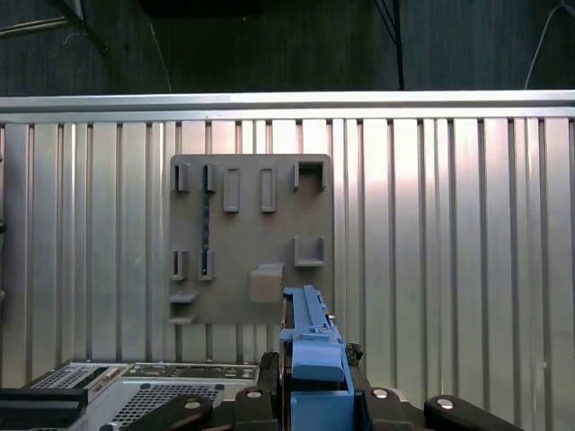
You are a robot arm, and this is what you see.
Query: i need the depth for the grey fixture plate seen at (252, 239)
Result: Around 45.1 centimetres.
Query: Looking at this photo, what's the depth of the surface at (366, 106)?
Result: The depth is 46.7 centimetres.
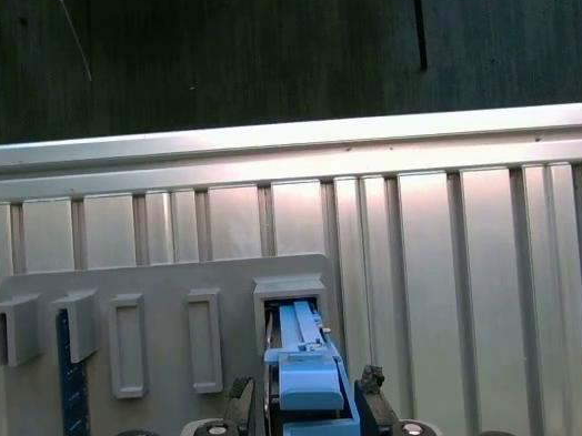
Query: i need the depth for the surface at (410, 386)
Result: Around 27.4 centimetres.
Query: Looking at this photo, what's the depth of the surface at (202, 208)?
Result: The depth is 27.6 centimetres.
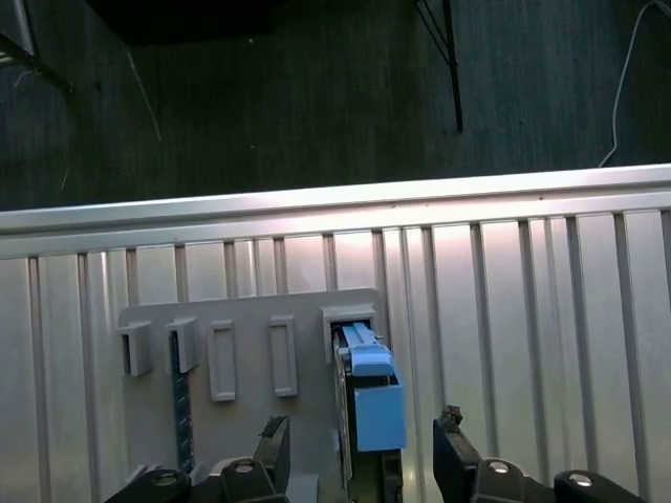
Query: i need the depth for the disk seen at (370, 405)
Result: Around 17.2 centimetres.
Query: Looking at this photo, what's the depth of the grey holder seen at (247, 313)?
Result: The depth is 32.1 centimetres.
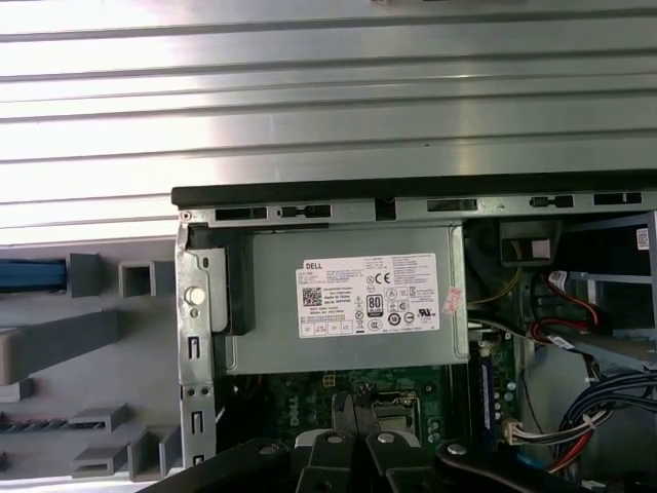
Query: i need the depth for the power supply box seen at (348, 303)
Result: Around 22.2 centimetres.
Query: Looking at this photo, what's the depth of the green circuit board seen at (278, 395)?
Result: The depth is 35.8 centimetres.
